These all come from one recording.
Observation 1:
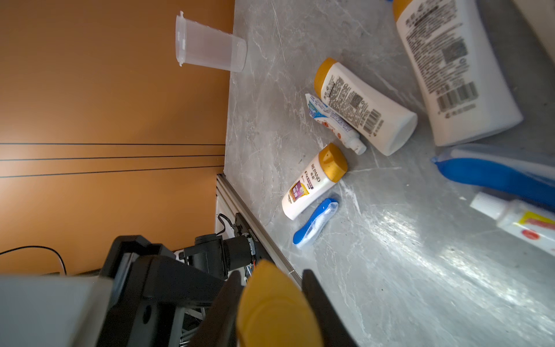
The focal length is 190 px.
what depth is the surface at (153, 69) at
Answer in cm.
50.7
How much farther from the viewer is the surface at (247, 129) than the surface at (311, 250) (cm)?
16.6
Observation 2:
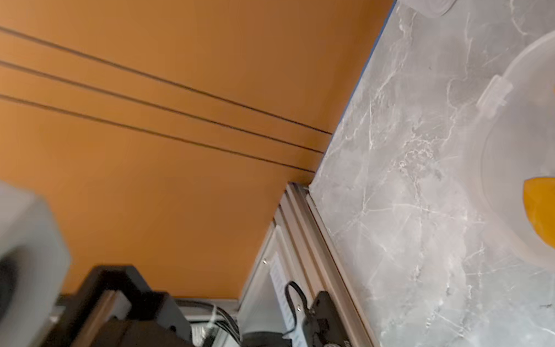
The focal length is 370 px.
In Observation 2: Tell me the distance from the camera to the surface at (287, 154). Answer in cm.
61.7
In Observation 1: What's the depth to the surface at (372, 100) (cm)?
16.7
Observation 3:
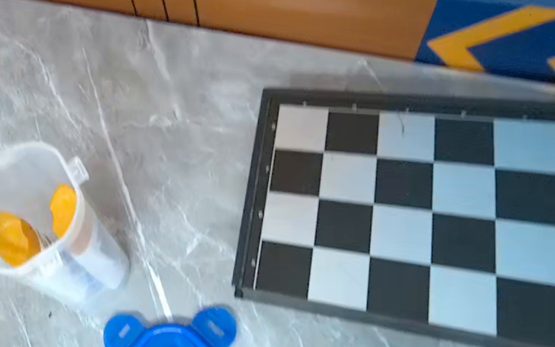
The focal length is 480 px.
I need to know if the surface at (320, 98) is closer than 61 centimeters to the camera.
Yes
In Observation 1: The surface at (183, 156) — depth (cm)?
61.3
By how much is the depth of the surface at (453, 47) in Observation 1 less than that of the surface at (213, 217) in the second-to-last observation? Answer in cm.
52.6
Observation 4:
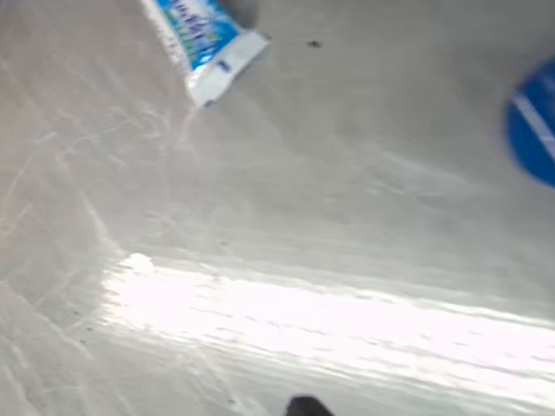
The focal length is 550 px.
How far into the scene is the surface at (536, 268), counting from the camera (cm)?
18.5
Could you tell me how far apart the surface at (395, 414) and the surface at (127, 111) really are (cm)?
12.4
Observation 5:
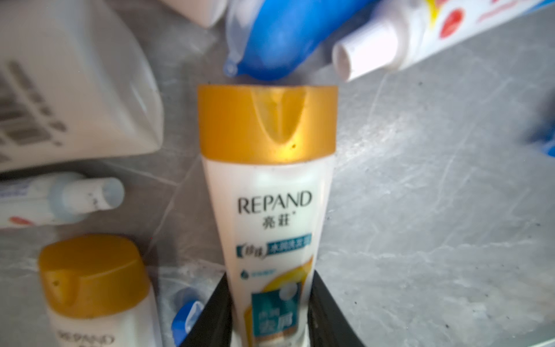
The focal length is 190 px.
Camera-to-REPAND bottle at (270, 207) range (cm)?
5.4
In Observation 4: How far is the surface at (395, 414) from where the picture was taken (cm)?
20.5
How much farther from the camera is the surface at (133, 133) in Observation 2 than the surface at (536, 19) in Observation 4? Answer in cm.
38.0
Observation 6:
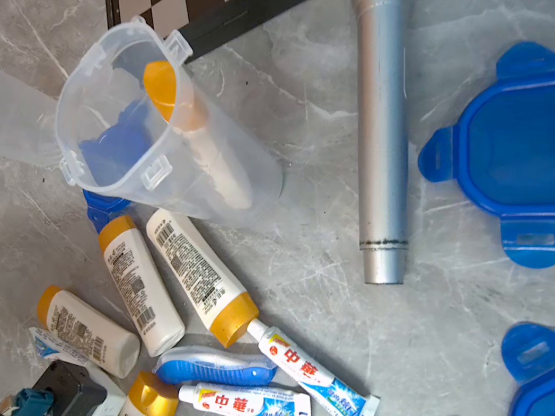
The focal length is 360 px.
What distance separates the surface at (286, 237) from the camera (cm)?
28.0
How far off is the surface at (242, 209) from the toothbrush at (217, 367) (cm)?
11.5
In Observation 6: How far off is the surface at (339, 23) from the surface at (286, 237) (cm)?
16.7
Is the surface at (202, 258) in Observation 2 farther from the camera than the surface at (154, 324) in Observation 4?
Yes
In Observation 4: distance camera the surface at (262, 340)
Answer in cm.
21.0
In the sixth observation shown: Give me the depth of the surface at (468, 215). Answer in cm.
23.4
